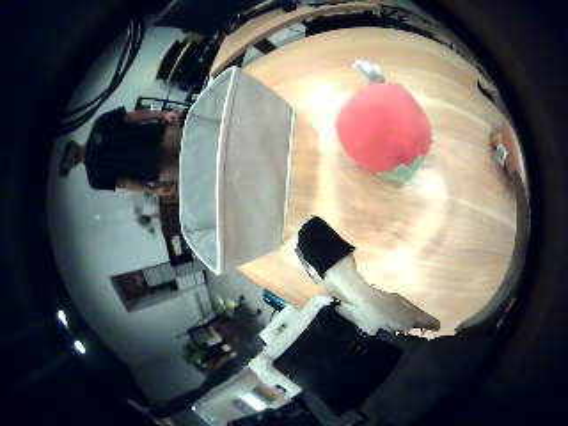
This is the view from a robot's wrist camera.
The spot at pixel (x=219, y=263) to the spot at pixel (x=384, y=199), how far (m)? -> 0.272
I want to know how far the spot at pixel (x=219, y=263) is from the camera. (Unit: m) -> 0.177
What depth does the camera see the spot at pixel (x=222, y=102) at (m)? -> 0.233
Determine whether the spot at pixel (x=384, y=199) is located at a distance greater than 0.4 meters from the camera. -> No
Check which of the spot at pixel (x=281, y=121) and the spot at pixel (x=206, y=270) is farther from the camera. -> spot at pixel (x=206, y=270)
